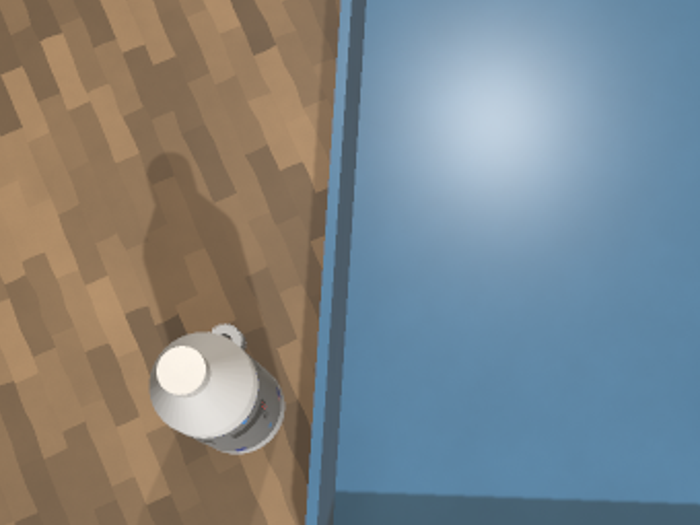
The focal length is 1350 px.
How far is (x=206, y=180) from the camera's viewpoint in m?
1.045

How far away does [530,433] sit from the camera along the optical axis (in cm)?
96.3

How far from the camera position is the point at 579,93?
1020 mm

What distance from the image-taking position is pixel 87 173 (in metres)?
1.058

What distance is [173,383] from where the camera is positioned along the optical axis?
838mm

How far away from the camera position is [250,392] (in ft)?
2.890

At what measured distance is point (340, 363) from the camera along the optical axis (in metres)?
0.981
